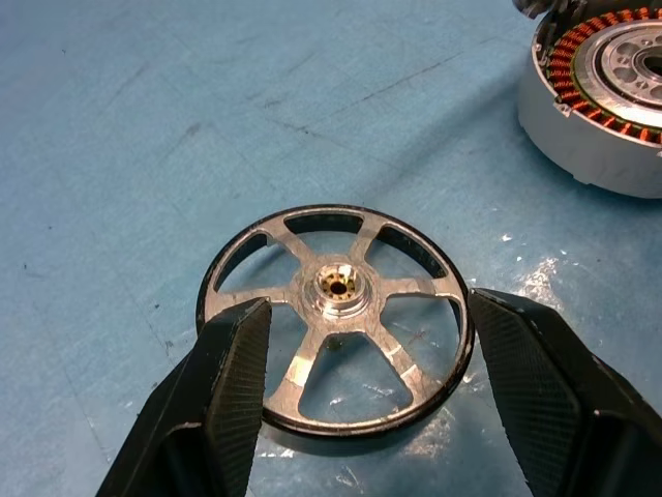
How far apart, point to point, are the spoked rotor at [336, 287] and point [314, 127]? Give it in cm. 8.2 cm
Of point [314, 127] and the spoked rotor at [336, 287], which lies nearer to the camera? The spoked rotor at [336, 287]
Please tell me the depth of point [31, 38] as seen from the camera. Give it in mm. 243 mm
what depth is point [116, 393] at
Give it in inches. 5.2 in
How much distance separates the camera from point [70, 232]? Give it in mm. 163 mm
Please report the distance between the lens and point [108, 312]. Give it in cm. 14.5 cm
